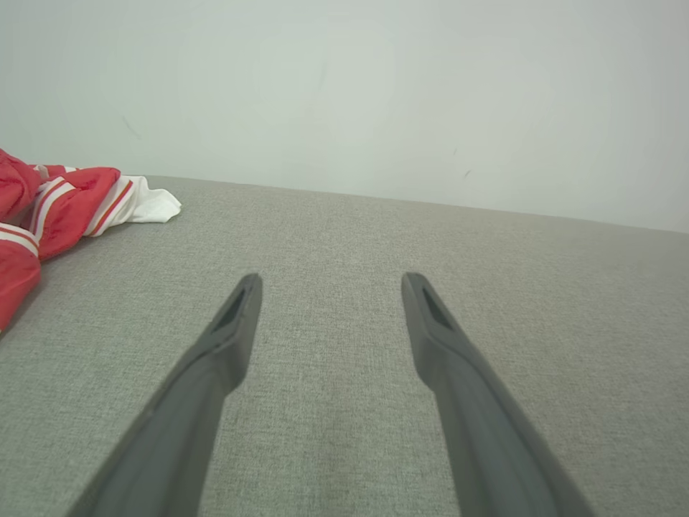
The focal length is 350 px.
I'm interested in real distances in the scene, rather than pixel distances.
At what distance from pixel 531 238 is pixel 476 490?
413mm

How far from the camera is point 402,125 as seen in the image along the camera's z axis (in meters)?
0.595

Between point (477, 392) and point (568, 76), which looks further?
point (568, 76)

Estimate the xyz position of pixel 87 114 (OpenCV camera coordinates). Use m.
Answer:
(-0.436, -0.245, 0.568)

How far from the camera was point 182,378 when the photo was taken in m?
0.070

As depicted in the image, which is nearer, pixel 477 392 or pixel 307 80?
pixel 477 392

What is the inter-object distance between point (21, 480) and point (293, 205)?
1.093 ft

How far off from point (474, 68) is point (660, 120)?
34.0 centimetres

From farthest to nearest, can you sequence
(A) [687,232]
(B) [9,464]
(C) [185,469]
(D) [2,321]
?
(A) [687,232], (D) [2,321], (B) [9,464], (C) [185,469]

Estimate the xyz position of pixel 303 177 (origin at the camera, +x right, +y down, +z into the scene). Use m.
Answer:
(-0.073, -0.146, 0.636)

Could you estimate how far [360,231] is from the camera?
1.220 ft

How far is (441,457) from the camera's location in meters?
0.188

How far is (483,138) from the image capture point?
60.9cm

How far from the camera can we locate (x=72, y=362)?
204mm

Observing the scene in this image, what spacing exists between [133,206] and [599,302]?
0.448 meters

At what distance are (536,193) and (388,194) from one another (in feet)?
0.895

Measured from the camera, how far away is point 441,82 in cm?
56.2

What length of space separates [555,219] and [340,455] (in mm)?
462

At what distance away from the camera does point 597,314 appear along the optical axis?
0.987 ft

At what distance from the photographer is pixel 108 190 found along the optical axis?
30.9 centimetres

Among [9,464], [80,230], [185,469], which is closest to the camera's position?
[185,469]

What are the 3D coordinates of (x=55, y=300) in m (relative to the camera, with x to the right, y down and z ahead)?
(-0.215, 0.031, 0.243)

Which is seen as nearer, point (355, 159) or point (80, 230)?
point (80, 230)
